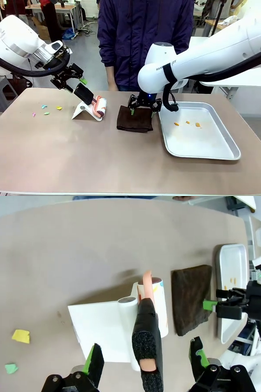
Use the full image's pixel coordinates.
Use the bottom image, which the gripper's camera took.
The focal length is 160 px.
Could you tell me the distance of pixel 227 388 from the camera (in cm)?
7.4

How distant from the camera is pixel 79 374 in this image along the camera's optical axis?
9.0 cm

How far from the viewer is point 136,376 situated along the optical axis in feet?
1.07

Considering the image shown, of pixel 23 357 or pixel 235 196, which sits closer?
pixel 23 357

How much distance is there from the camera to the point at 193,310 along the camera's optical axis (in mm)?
394

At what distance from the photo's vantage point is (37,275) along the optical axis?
20.2 centimetres

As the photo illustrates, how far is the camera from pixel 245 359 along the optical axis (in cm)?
65.2

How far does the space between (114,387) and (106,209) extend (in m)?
0.35

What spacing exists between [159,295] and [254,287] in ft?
0.72

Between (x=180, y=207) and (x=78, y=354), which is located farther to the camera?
(x=180, y=207)

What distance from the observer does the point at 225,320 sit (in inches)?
21.57

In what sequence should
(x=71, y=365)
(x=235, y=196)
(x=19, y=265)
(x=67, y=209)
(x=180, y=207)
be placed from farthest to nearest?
(x=235, y=196) > (x=180, y=207) > (x=71, y=365) > (x=67, y=209) > (x=19, y=265)

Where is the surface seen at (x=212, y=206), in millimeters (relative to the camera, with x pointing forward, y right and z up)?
(2052, 1321, 1413)

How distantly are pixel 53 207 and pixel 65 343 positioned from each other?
0.704 ft

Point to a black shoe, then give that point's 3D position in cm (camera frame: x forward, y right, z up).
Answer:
(147,349), at (13.4, 1.5, -4.9)

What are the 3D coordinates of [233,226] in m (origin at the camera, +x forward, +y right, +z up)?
(0.529, 0.432, 0.284)

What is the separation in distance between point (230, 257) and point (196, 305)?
0.29 meters

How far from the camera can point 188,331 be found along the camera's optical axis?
39.3 centimetres
